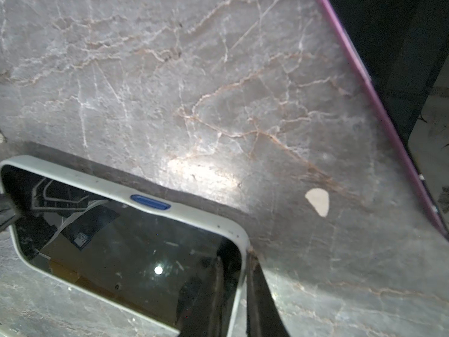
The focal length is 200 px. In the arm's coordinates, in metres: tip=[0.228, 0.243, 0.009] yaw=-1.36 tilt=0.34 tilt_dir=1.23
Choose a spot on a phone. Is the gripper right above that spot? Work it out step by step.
Phone: pixel (426, 35)
Going straight down, the gripper lands at: (231, 268)
Offset right in the image ≈ 0.056 m
Offset up in the image ≈ 0.088 m
Image right, in the arm's axes = (cos(yaw), sin(yaw)) = (cos(-1.36), sin(-1.36)) = (0.209, -0.978)
Image up, in the arm's axes = (-sin(yaw), cos(yaw)) = (0.978, 0.209)
Move = offset right × image right + offset up × image up = 0.056 × (0.209, -0.978) + 0.088 × (0.978, 0.209) = (0.098, -0.036) m
Target = tip + move = (0.228, 0.243) + (0.098, -0.036) = (0.326, 0.207) m
Length of the move = √(0.098² + (-0.036)²) = 0.104 m
Lined up (within 0.02 m)? 0.104 ≥ 0.02, so no
